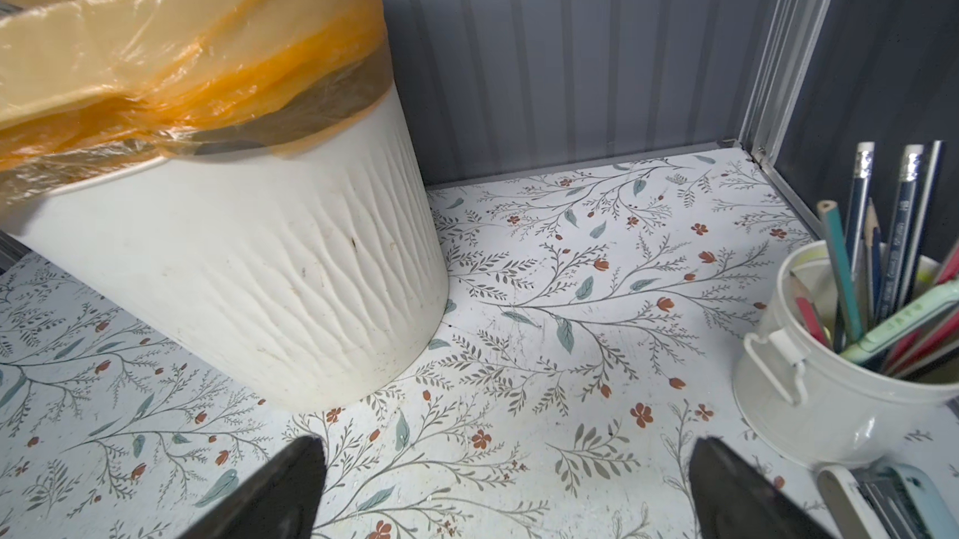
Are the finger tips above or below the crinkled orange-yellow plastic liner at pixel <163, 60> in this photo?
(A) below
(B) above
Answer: (A) below
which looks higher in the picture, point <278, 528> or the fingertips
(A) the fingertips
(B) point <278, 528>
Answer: (A) the fingertips
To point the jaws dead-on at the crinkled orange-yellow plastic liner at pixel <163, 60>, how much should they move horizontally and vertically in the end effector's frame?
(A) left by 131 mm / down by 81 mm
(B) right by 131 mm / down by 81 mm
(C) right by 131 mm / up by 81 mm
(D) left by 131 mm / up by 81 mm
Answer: (D) left by 131 mm / up by 81 mm
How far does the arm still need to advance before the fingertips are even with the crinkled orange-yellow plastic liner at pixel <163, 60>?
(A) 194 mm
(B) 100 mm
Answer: (B) 100 mm
